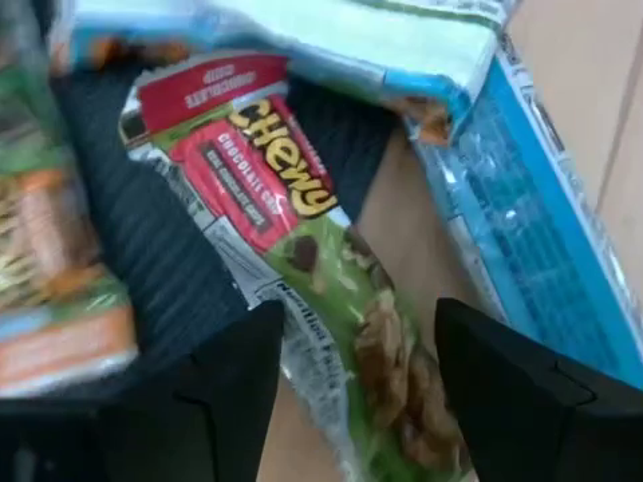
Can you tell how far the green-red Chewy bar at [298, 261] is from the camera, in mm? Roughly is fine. Approx. 95 mm.
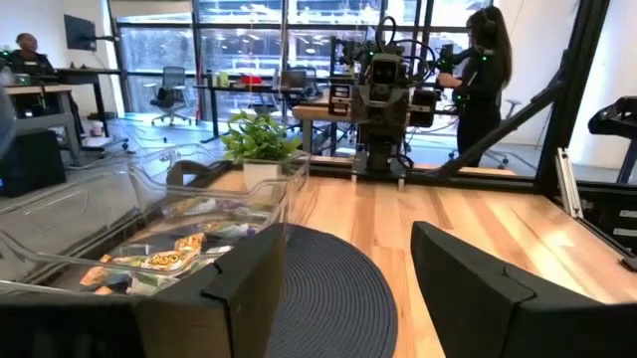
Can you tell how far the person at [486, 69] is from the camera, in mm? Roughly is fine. Approx. 1912 mm.
